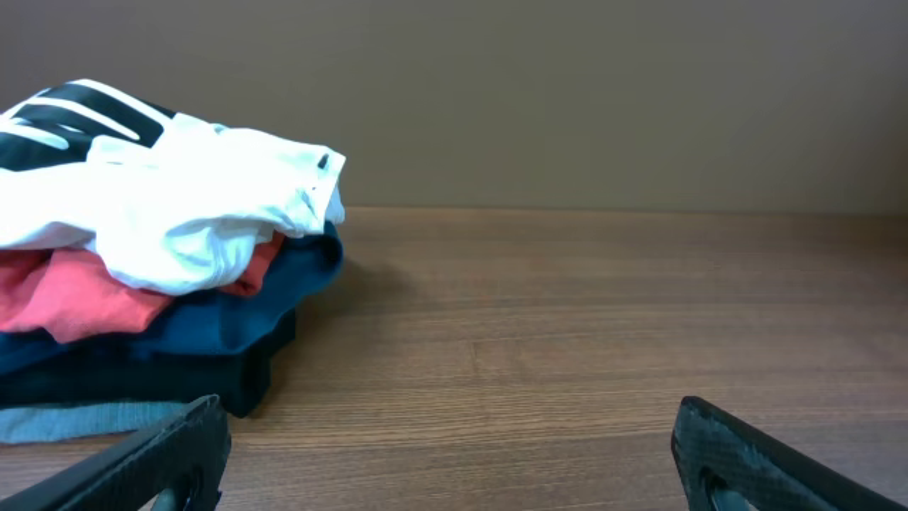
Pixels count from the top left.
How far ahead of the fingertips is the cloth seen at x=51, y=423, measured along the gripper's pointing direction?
The cloth seen at x=51, y=423: 5.1 inches.
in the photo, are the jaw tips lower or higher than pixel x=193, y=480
In the photo, the jaw tips appear higher than pixel x=193, y=480.
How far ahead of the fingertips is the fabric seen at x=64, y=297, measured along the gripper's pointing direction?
The fabric seen at x=64, y=297: 5.2 inches.
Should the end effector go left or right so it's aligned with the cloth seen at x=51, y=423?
I'm going with left.
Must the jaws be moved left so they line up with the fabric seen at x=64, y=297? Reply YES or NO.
YES
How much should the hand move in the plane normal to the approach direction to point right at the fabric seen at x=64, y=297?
It's 8.0 inches to the left and 2.0 inches down in the gripper's frame.
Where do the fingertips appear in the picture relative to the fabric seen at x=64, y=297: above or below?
In the picture, the fingertips are below the fabric seen at x=64, y=297.
